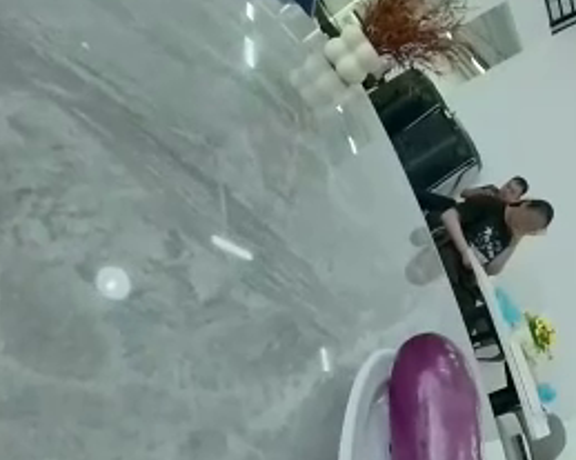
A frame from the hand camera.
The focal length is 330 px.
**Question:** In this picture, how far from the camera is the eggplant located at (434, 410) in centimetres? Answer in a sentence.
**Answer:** The distance between the camera and the eggplant located at (434, 410) comes out to 13.2 centimeters.

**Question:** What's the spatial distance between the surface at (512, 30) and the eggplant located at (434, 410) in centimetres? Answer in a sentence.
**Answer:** A string stretched from the surface at (512, 30) to the eggplant located at (434, 410) would measure 516.2 centimeters.

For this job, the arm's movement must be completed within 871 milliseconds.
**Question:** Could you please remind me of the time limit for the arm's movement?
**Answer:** The arm's movement must be completed within 871 milliseconds.

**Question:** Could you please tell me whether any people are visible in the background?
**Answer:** Yes, there are people sitting in the background.

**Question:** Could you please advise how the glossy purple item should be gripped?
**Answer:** Gently, to avoid bruising it

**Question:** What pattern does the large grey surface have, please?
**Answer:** Marble-like streaks

